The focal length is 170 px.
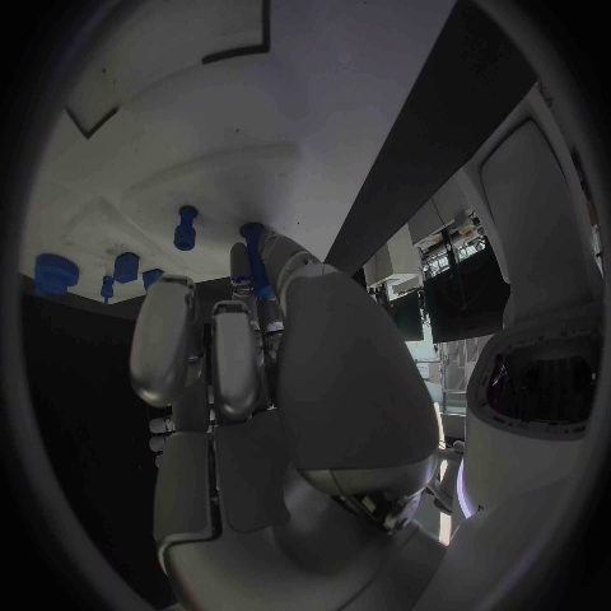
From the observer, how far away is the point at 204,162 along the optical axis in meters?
0.067

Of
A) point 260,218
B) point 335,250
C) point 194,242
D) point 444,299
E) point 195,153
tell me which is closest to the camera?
point 195,153

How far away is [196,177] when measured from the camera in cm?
7.1

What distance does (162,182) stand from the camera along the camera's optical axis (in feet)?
0.218

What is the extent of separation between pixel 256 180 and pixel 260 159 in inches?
0.49

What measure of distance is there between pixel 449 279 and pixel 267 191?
1189 millimetres

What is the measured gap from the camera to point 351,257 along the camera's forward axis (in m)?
0.263

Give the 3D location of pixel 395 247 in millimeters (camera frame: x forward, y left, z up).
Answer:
(1451, -890, 441)

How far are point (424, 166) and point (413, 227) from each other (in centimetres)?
106.5

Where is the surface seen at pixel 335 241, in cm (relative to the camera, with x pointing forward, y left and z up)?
(19.9, -4.1, 6.2)

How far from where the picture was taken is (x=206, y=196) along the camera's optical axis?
86 millimetres

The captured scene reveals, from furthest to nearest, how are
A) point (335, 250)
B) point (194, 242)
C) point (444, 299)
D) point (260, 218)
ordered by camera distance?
point (444, 299), point (335, 250), point (260, 218), point (194, 242)

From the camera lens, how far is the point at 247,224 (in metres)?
0.121

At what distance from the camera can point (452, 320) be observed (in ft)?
2.684

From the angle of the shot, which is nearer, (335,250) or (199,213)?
(199,213)

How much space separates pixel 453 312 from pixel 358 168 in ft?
3.762

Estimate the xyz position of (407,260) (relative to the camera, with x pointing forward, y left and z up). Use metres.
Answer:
(1.490, -1.059, 0.360)

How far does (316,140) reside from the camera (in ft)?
0.243

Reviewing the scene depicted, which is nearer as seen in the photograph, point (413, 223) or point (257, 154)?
point (257, 154)

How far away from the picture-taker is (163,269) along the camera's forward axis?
5.74 inches

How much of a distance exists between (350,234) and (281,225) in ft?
0.299

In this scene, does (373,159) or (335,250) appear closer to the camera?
(373,159)

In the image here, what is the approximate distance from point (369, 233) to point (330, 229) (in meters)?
0.062
